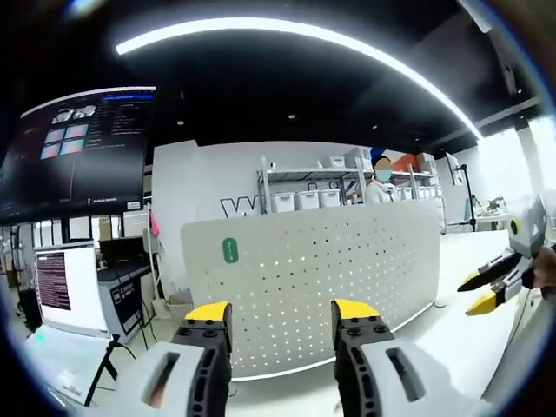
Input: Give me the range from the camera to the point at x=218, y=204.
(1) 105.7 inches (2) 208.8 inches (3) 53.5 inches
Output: (1)
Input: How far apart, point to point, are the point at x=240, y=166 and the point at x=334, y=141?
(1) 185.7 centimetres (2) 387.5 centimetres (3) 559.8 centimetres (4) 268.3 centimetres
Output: (1)
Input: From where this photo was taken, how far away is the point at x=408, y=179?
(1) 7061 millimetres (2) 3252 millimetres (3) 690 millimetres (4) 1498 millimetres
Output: (2)
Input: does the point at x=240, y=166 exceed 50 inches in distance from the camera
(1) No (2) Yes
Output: (2)
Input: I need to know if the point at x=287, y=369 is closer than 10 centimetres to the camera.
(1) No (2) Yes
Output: (1)
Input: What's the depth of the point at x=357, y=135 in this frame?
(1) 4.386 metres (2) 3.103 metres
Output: (2)
